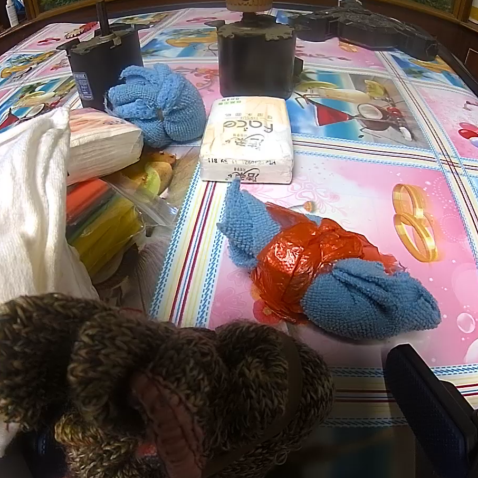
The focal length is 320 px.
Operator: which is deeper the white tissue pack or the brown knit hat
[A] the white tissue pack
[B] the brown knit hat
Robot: [A] the white tissue pack
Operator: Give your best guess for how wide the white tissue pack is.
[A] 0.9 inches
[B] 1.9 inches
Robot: [B] 1.9 inches
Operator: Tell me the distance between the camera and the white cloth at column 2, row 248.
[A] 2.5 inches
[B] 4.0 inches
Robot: [A] 2.5 inches
